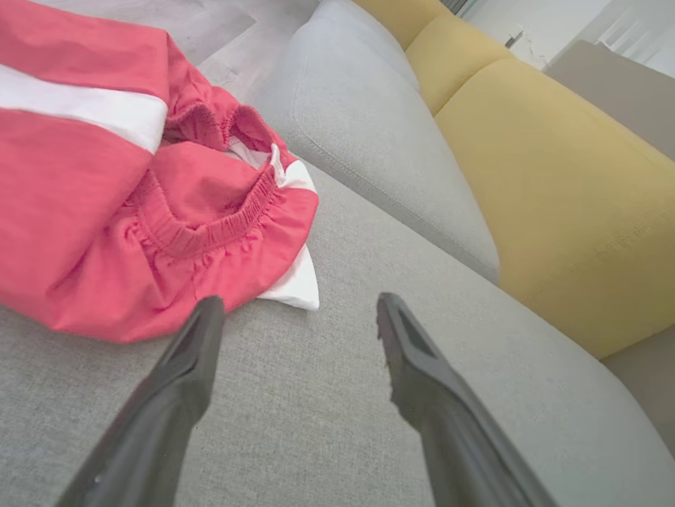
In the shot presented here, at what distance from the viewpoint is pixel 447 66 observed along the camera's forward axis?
191.6 centimetres

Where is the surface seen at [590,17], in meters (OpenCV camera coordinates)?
(1.092, -1.022, 1.775)

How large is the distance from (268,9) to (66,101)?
2.88m

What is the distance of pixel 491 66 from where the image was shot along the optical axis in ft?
5.21

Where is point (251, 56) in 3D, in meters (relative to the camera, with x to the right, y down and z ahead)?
(-0.399, -0.911, 1.789)

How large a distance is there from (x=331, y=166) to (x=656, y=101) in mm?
1187

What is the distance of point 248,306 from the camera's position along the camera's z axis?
0.25 m

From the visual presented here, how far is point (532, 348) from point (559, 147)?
67.6cm

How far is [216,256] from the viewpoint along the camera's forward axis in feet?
0.76

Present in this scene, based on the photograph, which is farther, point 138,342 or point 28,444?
point 138,342

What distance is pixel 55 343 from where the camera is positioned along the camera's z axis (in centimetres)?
16.5

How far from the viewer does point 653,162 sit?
2.629ft

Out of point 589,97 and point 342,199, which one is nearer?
point 342,199

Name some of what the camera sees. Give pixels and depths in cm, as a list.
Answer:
- garment (28, 176): 16.8 cm

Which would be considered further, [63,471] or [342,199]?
[342,199]

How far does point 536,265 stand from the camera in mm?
841

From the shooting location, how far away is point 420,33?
264.2 cm

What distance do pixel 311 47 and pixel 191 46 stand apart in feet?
2.18
